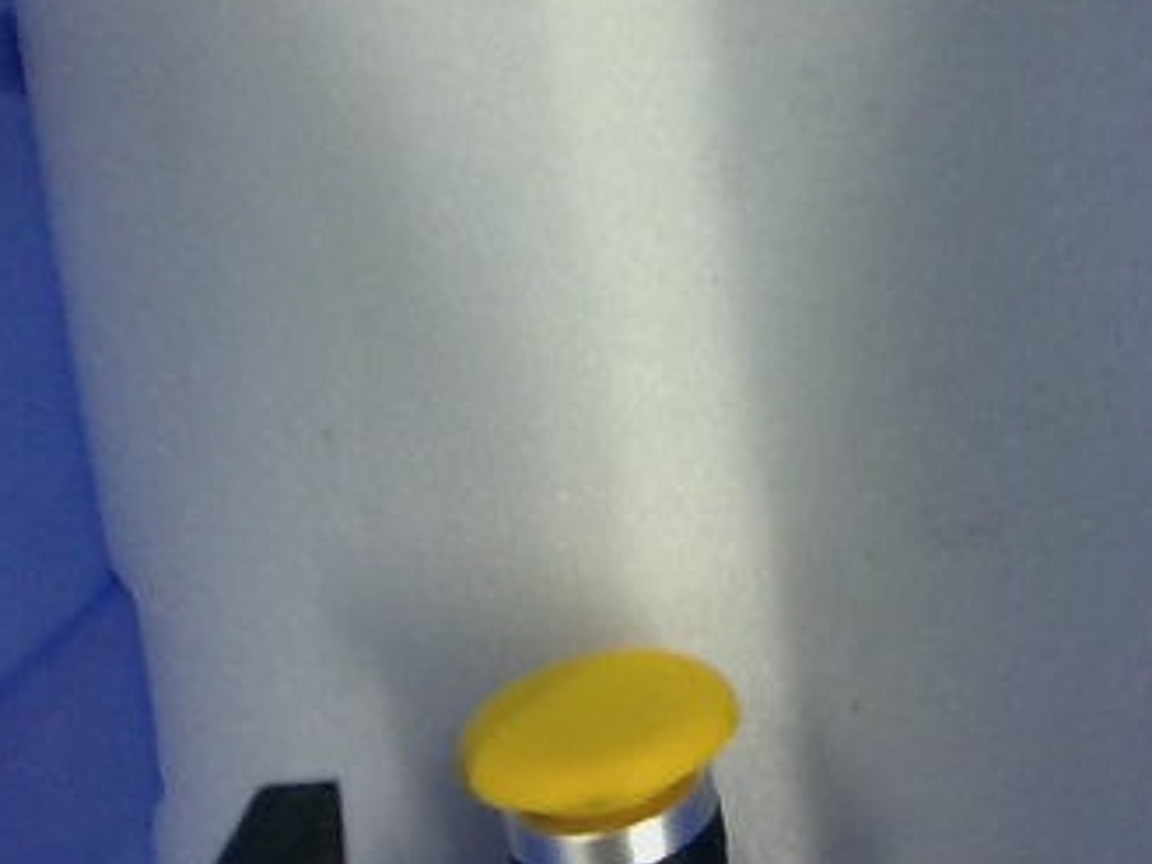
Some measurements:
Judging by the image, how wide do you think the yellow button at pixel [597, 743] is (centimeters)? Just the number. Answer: 3.7
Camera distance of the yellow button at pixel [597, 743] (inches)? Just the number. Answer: 8.5
